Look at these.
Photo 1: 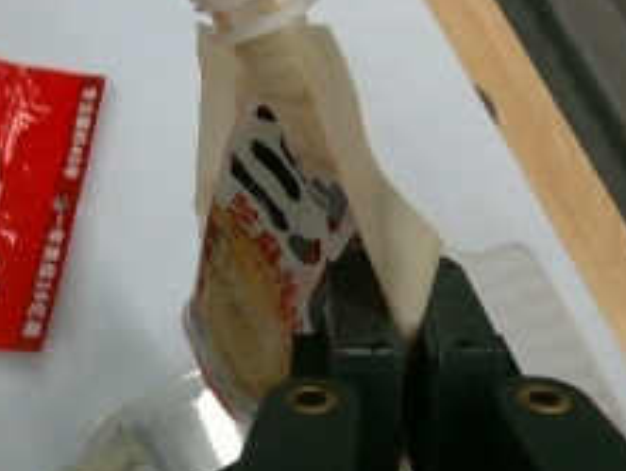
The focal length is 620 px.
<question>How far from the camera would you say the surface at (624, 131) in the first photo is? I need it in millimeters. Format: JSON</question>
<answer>{"result_mm": 1372}</answer>
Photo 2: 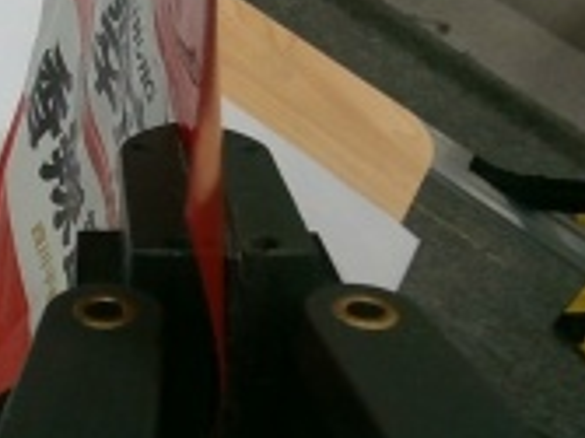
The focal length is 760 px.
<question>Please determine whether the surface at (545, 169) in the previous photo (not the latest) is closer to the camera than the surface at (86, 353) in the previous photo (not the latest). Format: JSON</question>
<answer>{"result": false}</answer>
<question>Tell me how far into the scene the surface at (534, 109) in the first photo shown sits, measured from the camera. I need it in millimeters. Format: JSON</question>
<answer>{"result_mm": 489}</answer>
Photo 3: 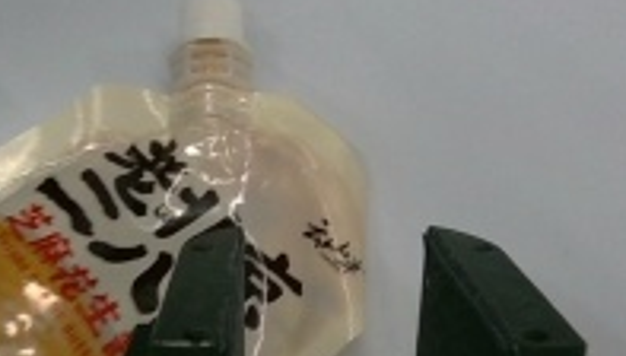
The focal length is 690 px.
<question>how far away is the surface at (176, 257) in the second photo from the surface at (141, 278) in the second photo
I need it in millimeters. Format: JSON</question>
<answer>{"result_mm": 4}</answer>
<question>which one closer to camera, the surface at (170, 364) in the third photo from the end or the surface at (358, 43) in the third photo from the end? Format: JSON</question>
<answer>{"result": "surface at (170, 364) in the third photo from the end"}</answer>
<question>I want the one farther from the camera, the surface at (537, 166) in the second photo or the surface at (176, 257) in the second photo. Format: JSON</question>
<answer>{"result": "surface at (537, 166) in the second photo"}</answer>
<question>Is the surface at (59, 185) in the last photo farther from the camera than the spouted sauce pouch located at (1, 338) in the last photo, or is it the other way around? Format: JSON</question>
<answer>{"result": "surface at (59, 185) in the last photo"}</answer>
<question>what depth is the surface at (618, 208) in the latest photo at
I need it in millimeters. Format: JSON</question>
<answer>{"result_mm": 175}</answer>
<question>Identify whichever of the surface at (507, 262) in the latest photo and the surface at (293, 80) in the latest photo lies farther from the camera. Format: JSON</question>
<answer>{"result": "surface at (293, 80) in the latest photo"}</answer>
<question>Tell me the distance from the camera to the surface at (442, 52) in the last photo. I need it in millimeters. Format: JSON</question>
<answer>{"result_mm": 204}</answer>
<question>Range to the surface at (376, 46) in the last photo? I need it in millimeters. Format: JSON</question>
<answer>{"result_mm": 204}</answer>
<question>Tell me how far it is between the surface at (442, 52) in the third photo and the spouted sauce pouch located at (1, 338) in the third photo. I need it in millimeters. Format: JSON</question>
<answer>{"result_mm": 140}</answer>
